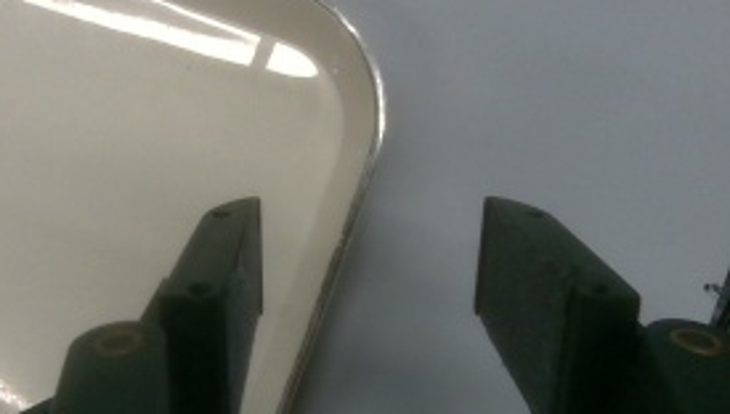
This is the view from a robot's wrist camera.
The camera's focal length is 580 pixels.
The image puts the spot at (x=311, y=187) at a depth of 14 cm.
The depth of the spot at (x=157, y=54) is 13 cm.
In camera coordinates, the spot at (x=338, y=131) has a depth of 14 cm.
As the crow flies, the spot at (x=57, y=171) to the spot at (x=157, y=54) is 4 cm.
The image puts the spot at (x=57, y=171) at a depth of 14 cm.
